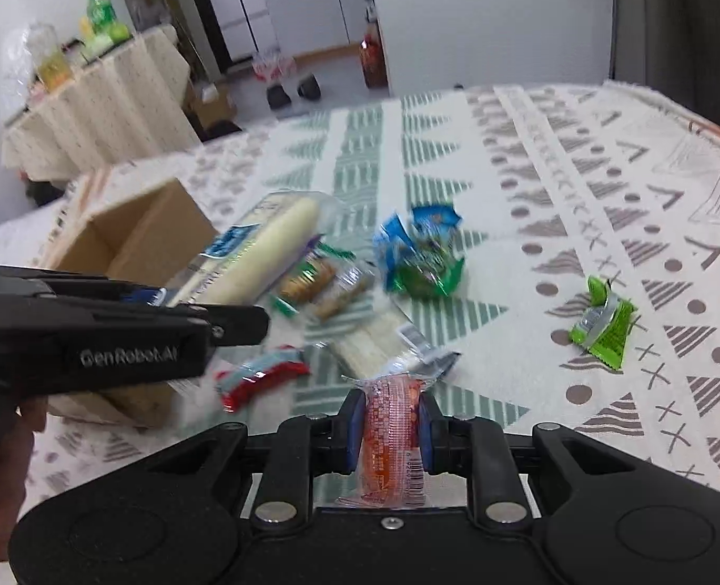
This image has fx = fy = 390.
At which pixel can you see a bright green sachet, and how far away, in millimeters?
=> (605,327), 221 mm
The small orange-red snack packet at (389,432) — depth? [millimeters]
=> About 120 mm.
Which is farther away in this picture, the point at (134,153) or the point at (341,11)?
=> The farther one is the point at (341,11).
Would you say the point at (278,495) or the red-and-white packet at (260,377) is farther from the camera?
=> The red-and-white packet at (260,377) is the more distant one.
